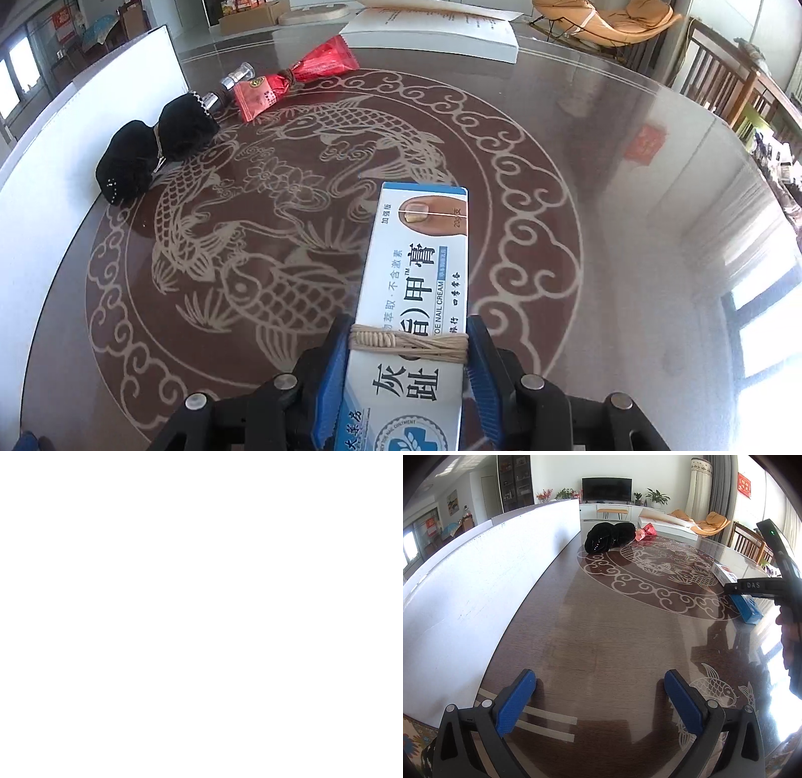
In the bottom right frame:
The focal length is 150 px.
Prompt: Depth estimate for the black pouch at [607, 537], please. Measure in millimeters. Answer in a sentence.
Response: The black pouch at [607, 537] appears at a camera distance of 231 mm.

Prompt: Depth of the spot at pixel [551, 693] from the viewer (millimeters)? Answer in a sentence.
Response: Along the camera's viewing axis, the spot at pixel [551, 693] is 109 mm out.

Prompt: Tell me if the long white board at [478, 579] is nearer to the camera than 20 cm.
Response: yes

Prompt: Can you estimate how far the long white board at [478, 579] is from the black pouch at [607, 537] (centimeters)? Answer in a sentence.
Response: The 3D distance between the black pouch at [607, 537] and the long white board at [478, 579] comes to 21.3 cm.

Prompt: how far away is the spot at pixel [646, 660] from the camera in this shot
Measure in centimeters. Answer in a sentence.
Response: The spot at pixel [646, 660] appears at a camera distance of 12.7 cm.

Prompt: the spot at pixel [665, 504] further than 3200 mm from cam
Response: no

